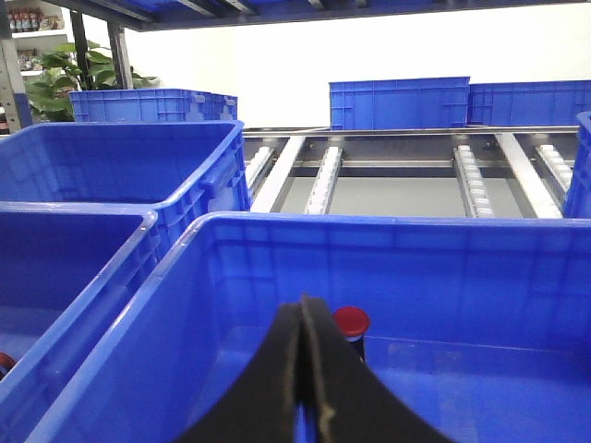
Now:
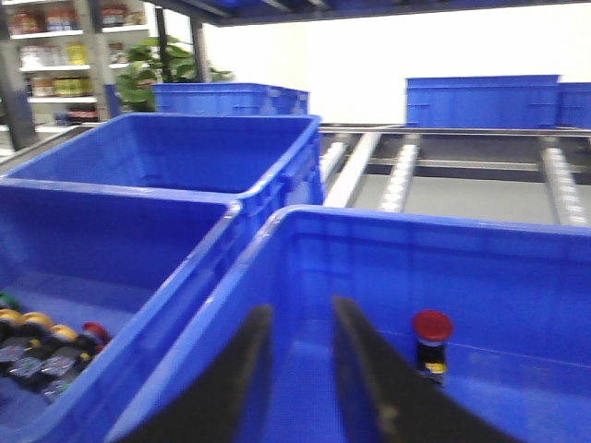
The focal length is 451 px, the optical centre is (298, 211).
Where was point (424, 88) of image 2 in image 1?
[346, 91]
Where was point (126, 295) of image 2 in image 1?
[40, 318]
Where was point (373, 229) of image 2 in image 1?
[291, 232]
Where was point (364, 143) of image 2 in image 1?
[290, 147]
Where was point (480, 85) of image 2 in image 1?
[398, 87]
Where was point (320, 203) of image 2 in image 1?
[247, 208]
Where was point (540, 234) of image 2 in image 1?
[443, 228]
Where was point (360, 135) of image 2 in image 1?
[287, 139]
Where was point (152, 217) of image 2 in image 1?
[62, 233]
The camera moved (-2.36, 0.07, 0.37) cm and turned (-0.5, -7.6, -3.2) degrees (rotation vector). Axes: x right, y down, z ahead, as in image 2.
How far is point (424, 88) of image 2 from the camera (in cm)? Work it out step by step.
Same point in image 1: (346, 91)
Lens distortion: small
Corrected for the turn = (346, 91) rotated by (0.5, 7.6, 3.2) degrees = (415, 88)
Parallax in x = 415 − 424 = -9 px, too small to triangulate
Estimated depth ≈ 131.7 cm
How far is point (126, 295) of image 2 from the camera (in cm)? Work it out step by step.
Same point in image 1: (40, 318)
Lens distortion: small
Corrected for the turn = (40, 318) rotated by (0.5, 7.6, 3.2) degrees = (110, 295)
Parallax in x = 110 − 126 = -16 px
Pixels from centre = 110 − 298 = -188 px
Depth = (focal length × move right − pixels from centre × move ahead) ÷ parallax = (451 × (-2.36) − (-188) × 0.37) ÷ (-16) = (-1064.36 − (-69.56)) ÷ (-16) = -994.8 ÷ (-16) = 62.2 cm
